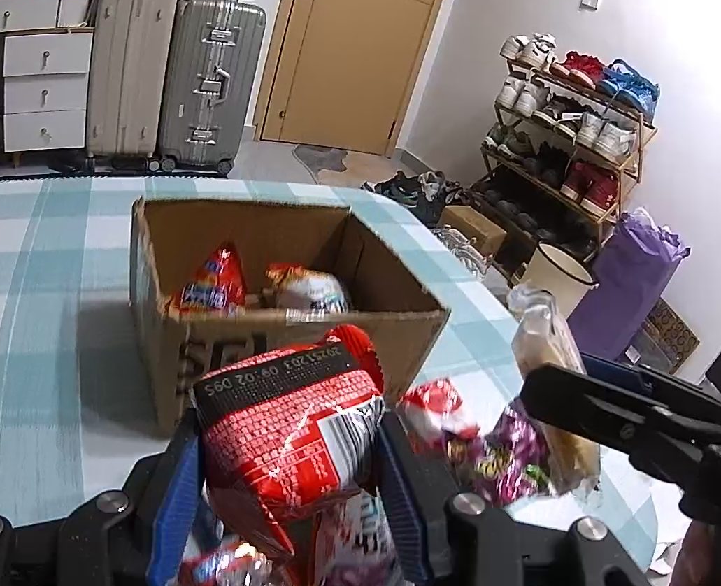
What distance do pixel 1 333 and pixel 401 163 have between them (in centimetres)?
265.6

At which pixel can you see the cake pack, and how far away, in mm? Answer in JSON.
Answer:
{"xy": [554, 354], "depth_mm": 144}

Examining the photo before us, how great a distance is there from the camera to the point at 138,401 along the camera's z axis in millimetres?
275

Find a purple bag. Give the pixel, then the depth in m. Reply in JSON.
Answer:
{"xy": [631, 277], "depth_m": 1.288}

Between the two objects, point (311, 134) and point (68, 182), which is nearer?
point (68, 182)

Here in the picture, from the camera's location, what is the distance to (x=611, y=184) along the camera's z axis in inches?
54.72

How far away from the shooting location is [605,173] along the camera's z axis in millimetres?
1401

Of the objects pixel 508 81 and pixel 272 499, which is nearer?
pixel 272 499

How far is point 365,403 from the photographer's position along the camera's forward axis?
120 mm

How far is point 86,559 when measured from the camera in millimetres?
52

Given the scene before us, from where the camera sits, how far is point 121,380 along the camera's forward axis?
283 mm

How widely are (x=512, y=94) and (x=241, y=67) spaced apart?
1113 mm

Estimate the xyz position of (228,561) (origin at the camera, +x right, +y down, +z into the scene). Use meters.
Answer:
(-0.064, 0.141, 0.186)

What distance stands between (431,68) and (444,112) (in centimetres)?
34.0

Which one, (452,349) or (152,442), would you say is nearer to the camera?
(152,442)

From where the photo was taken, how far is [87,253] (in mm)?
382

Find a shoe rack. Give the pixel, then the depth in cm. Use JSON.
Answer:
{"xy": [568, 137], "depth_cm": 144.8}

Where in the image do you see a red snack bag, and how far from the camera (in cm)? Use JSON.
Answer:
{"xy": [296, 431], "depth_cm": 10.4}

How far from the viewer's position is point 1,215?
378 mm

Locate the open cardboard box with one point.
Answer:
(303, 333)

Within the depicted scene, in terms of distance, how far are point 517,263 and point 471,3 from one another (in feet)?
5.342

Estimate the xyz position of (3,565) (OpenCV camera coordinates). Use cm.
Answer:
(-6.1, 4.9, 4.4)
